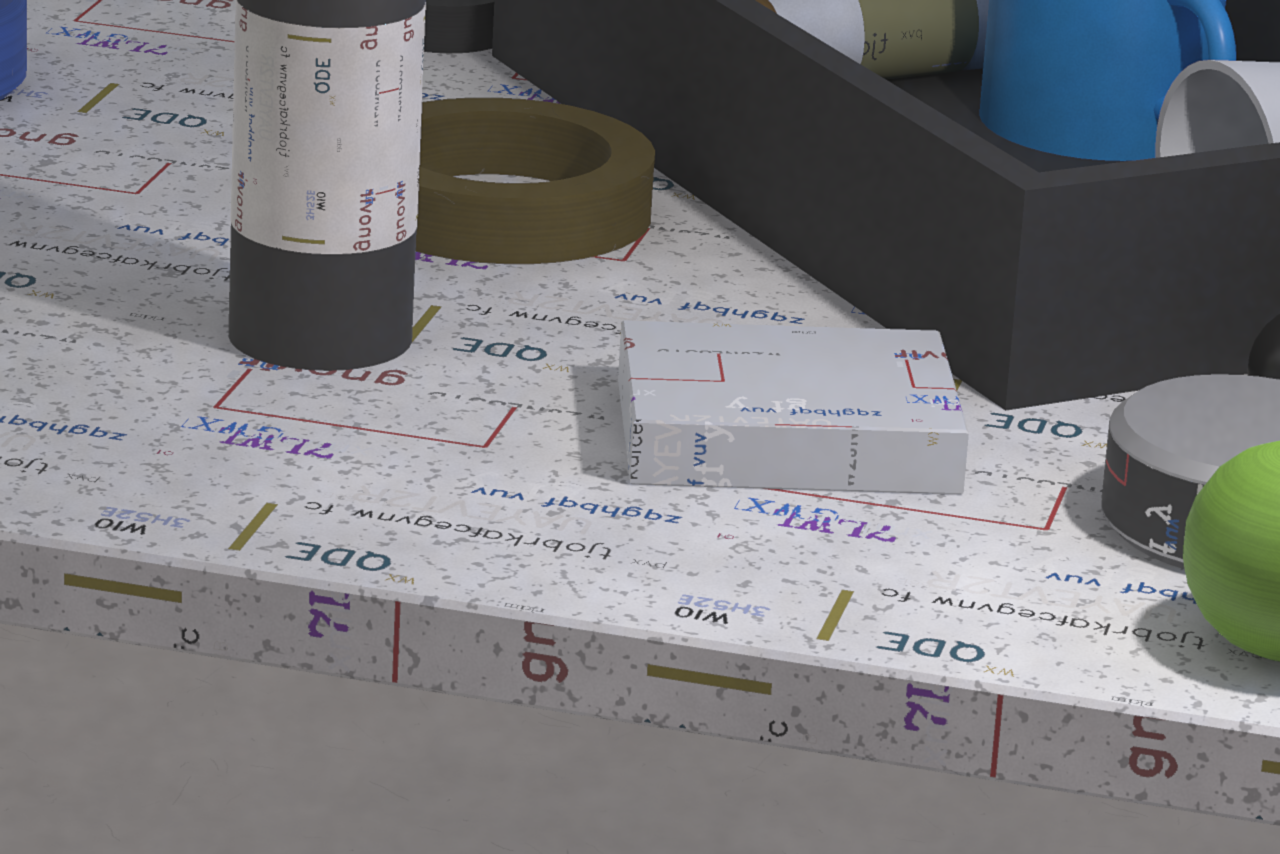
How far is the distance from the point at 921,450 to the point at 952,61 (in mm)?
395

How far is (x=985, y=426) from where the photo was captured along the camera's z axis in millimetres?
1516

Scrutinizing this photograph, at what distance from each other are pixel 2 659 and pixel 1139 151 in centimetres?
139.0

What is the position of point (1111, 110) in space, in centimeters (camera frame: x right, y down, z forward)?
(17.3, -11.6, 174.6)

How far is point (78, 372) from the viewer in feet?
4.974

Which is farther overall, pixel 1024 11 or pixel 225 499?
pixel 1024 11

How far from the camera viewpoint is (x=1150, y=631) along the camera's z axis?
1.378m

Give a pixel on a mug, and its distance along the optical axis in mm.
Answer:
(1092,70), 1741 mm

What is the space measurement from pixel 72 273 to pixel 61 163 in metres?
0.110

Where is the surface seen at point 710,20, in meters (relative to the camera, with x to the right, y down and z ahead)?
(0.025, -0.143, 1.673)

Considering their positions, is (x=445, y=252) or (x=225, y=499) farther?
(x=445, y=252)

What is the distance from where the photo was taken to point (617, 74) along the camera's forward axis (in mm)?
1743

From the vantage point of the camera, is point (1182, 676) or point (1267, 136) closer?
point (1182, 676)

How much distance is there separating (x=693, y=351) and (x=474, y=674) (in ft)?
0.561

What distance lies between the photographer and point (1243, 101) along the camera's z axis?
1.667 m

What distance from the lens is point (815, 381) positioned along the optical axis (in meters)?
1.485

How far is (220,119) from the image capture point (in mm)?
1751

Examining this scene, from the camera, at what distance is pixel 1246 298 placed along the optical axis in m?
1.558
